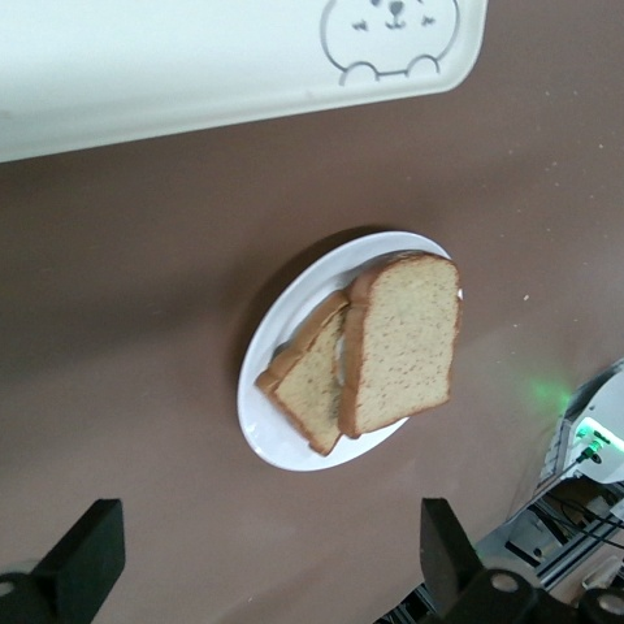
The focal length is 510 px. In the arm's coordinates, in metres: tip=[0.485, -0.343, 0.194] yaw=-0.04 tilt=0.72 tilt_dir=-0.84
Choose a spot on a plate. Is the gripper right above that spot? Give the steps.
Plate: pixel (276, 430)
Where the gripper would land: (119, 273)
Gap right in the picture ≈ 0.085 m
Gap up in the picture ≈ -0.161 m
Picture right, in the arm's axes = (cos(yaw), sin(yaw)) = (cos(-0.04), sin(-0.04)) = (0.999, -0.040)
Picture up, in the arm's axes = (-sin(yaw), cos(yaw)) = (0.040, 0.999)
Move = gap right × picture right + gap up × picture up = 0.085 × (0.999, -0.040) + (-0.161) × (0.040, 0.999) = (0.078, -0.164) m
Goal = tip + move = (0.485, -0.343) + (0.078, -0.164) = (0.563, -0.507) m
Distance to move = √(0.078² + (-0.164)²) = 0.182 m
Lined up (within 0.02 m)? 0.182 ≥ 0.02, so no
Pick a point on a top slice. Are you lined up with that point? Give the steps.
Top slice: pixel (401, 342)
Where the gripper would land: (119, 273)
Gap right in the picture ≈ 0.181 m
Gap up in the picture ≈ -0.089 m
Picture right, in the arm's axes = (cos(yaw), sin(yaw)) = (cos(-0.04), sin(-0.04)) = (0.999, -0.040)
Picture up, in the arm's axes = (-sin(yaw), cos(yaw)) = (0.040, 0.999)
Move = gap right × picture right + gap up × picture up = 0.181 × (0.999, -0.040) + (-0.089) × (0.040, 0.999) = (0.177, -0.096) m
Goal = tip + move = (0.485, -0.343) + (0.177, -0.096) = (0.662, -0.439) m
Distance to move = √(0.177² + (-0.096)²) = 0.201 m
Lined up (within 0.02 m)? 0.201 ≥ 0.02, so no
